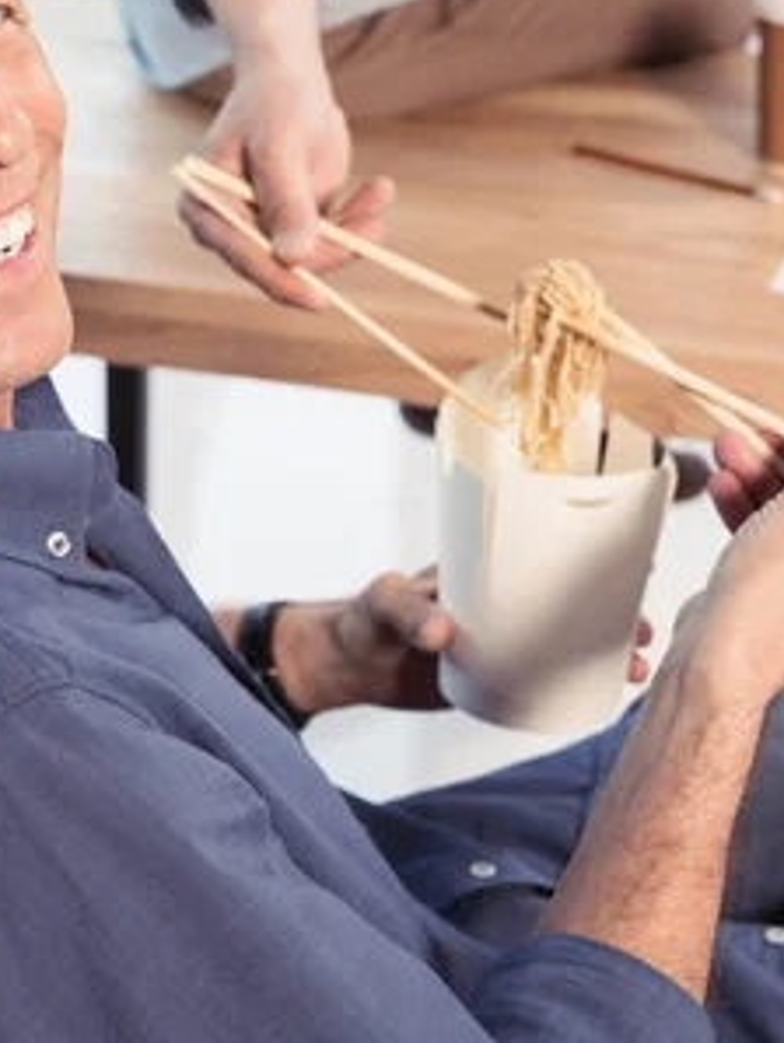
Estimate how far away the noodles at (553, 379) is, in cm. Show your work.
Opposite edges: (558, 258), (558, 474)
Real size ~ 12.5 cm
Apparent size = 474 - 258 = 216 px
Focal length ~ 2190 px
Distance from the camera = focal length * real size / apparent size = 2190 * 12.5 / 216 = 126.7 cm
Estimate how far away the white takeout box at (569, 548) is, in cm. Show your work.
Opposite edges: (608, 418), (608, 722)
Real size ~ 18.0 cm
Apparent size = 722 - 418 = 304 px
Distance from the camera = focal length * real size / apparent size = 2190 * 18.0 / 304 = 129.7 cm
